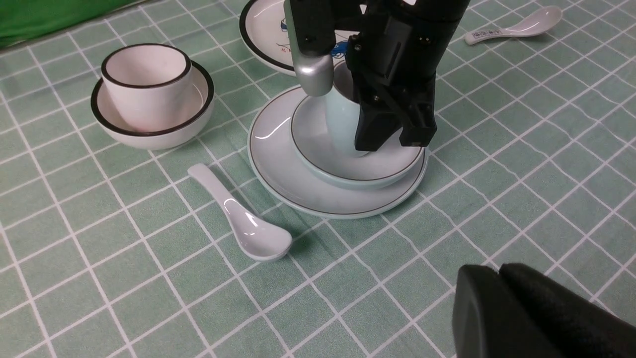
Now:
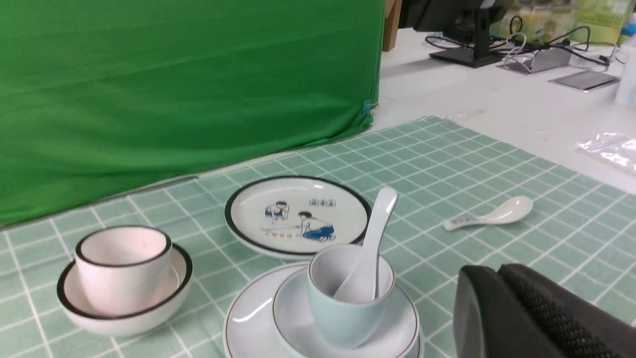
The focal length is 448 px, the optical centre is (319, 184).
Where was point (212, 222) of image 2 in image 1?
[227, 35]
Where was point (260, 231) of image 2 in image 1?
[276, 47]
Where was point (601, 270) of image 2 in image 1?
[617, 87]
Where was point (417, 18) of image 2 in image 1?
out of view
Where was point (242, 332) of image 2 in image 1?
[264, 147]
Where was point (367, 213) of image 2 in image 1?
hidden
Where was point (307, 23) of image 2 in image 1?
out of view
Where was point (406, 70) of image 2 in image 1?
out of view
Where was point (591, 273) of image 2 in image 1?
[605, 90]
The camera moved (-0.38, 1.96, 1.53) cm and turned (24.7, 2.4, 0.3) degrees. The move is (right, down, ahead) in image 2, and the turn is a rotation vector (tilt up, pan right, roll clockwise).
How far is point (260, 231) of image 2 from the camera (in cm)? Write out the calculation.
In image 1: (276, 47)
Lens distortion: small
Without the rotation = (276, 47) rotated by (-24.7, -2.4, -0.3) degrees = (258, 245)
Parallax in y = 245 - 231 = 14 px
Pixels from centre = 245 - 184 = 61 px
Depth = (focal length · move down - pixels from centre · move ahead) / parallax = (448 · 1.96 - 61 · 1.53) / 14 = (878.08 - 93.33) / 14 = 784.75 / 14 = 56.1 cm
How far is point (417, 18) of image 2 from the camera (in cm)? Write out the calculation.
In image 1: out of view, so can't triangulate
Depth ≈ 135.3 cm
